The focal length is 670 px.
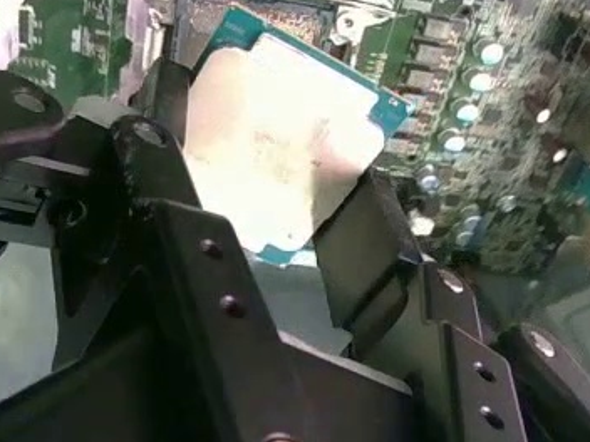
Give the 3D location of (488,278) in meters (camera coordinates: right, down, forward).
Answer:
(0.093, 0.028, 0.337)

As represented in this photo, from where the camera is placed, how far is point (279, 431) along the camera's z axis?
6.6 centimetres

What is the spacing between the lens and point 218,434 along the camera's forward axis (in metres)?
0.063

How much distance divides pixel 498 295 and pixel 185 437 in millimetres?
279

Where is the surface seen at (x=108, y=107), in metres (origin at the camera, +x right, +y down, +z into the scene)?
(-0.036, -0.022, 0.124)

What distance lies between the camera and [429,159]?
0.297 m

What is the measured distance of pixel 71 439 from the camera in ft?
0.204

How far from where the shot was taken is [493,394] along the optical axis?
0.095 m

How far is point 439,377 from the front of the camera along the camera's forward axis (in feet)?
0.313

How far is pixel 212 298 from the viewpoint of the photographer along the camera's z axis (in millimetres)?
78

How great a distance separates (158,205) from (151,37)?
17.4 cm

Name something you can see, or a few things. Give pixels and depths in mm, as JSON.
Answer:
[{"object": "cpu", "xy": [277, 141], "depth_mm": 145}]

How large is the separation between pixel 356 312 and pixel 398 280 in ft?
0.044

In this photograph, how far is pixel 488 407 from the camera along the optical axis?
92 millimetres

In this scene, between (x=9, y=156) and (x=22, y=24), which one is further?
(x=22, y=24)

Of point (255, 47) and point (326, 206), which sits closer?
point (255, 47)

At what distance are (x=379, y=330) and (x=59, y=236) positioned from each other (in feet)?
0.197

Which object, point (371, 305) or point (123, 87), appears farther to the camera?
point (123, 87)
